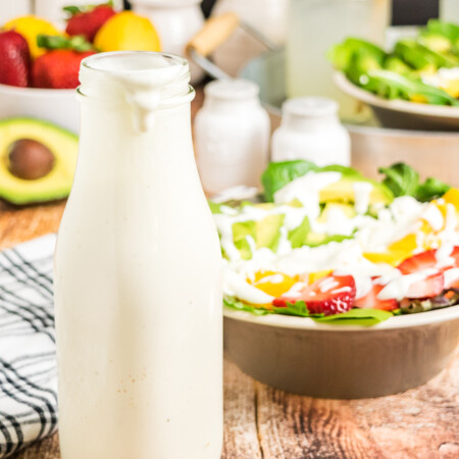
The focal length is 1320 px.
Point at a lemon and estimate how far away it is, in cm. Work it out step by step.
Position in the image: (128, 34)
Opposite edges: (96, 34), (157, 34)
Apparent span = 157 - 96 = 61 px
True span: about 4.9 cm
Depth = focal length * true span / apparent span = 1320 * 4.9 / 61 = 106.0 cm
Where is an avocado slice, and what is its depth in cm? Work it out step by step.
Position in the image: (349, 192)
Opposite edges: (320, 191), (391, 193)
Apparent span = sqrt((391 - 320)^2 + (193 - 191)^2) = 71 px
True span: about 4.4 cm
Depth = focal length * true span / apparent span = 1320 * 4.4 / 71 = 81.8 cm
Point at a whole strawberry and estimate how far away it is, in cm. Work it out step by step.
Position in the image: (58, 68)
Opposite edges: (32, 79), (93, 53)
Apparent span = sqrt((93 - 32)^2 + (79 - 53)^2) = 66 px
True span: about 5.1 cm
Depth = focal length * true span / apparent span = 1320 * 5.1 / 66 = 102.0 cm
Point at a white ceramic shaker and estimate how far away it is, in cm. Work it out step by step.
Position in the image: (232, 136)
Opposite edges: (228, 187), (234, 80)
Apparent span = sqrt((234 - 228)^2 + (187 - 80)^2) = 107 px
True span: about 8.6 cm
Depth = focal length * true span / apparent span = 1320 * 8.6 / 107 = 106.1 cm
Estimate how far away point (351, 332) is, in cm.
70.9
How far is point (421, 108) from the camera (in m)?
1.053
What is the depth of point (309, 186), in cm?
82.3
